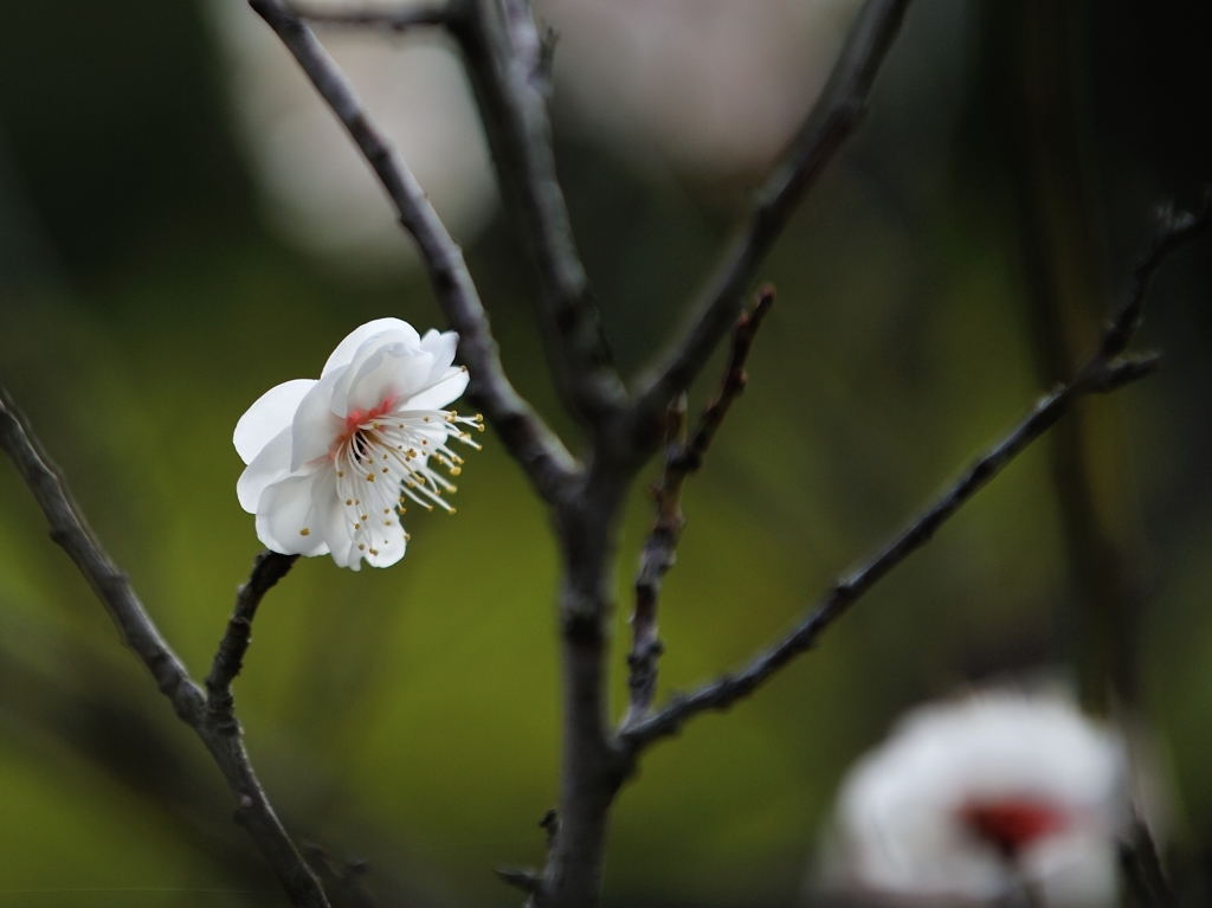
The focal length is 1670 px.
[INFO] the dark brown branch @ (670, 507) ↔ the white petal @ (315, 422) distance (centimeters): 3.3
[INFO] depth reading for the white petal @ (315, 422) (centimeters): 15.3
[INFO] the spot at (597, 720) → the curved branch @ (242, 635) length (centimeters): 3.0
[INFO] the dark brown branch @ (670, 507) vs the spot at (1048, 95) nearer: dark brown branch @ (670, 507)
[INFO] the curved branch @ (242, 635) range from camera (centimeters): 13.4
[INFO] the spot at (541, 213) z distance from camera (centimeters): 12.6
[INFO] the spot at (597, 720) distance to camera (centimeters): 12.9
